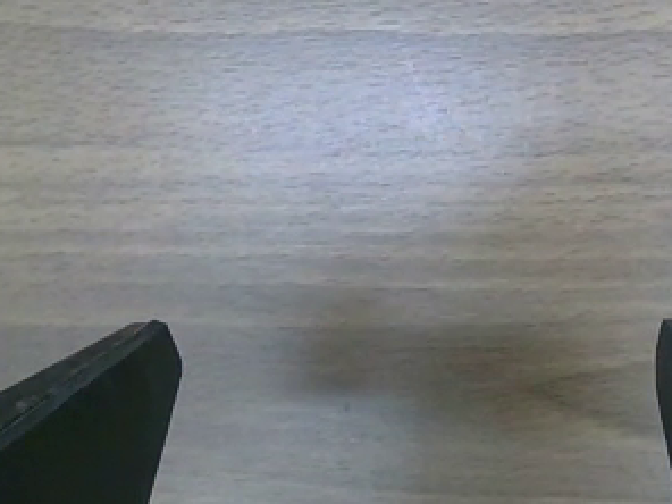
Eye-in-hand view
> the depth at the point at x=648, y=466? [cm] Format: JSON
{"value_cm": 19.0}
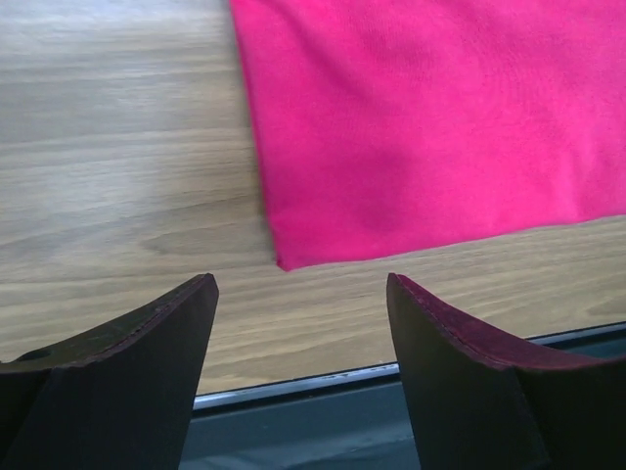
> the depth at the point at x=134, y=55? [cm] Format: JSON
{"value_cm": 15.9}
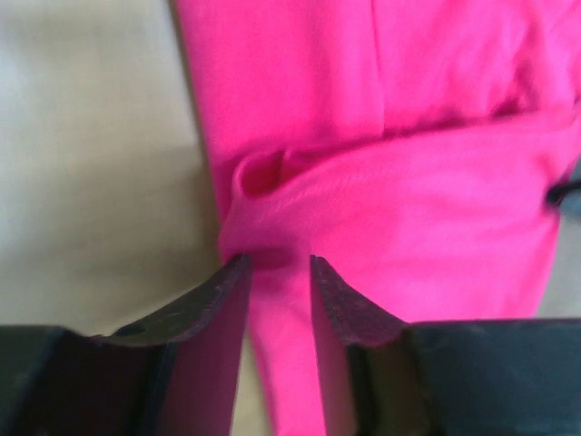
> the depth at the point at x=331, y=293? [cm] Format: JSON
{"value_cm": 9.9}
